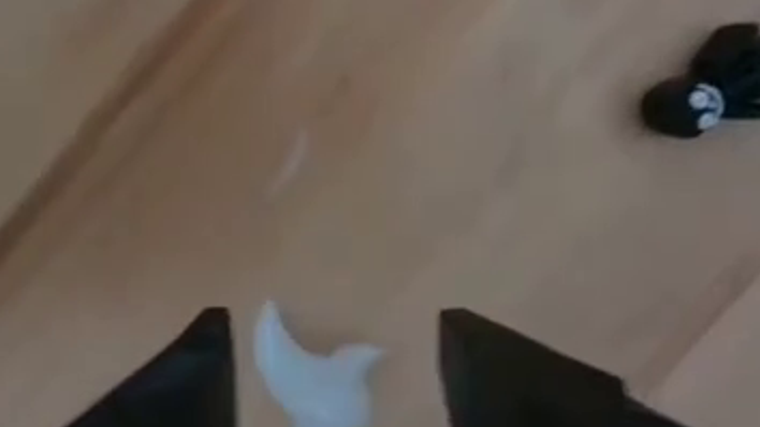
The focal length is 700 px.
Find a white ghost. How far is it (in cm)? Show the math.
Position in the image: (314, 383)
Edge pixels: (261, 370), (369, 418)
Size in pixels = √((369 - 261)² + (418 - 370)²) = 118 px
Real size ≈ 2.7 cm
Distance = focal length × real size / size in pixels = 700 × 2.7 / 118 = 16.0 cm
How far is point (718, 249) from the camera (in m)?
0.16
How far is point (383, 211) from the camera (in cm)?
14.4
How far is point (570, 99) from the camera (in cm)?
14.5
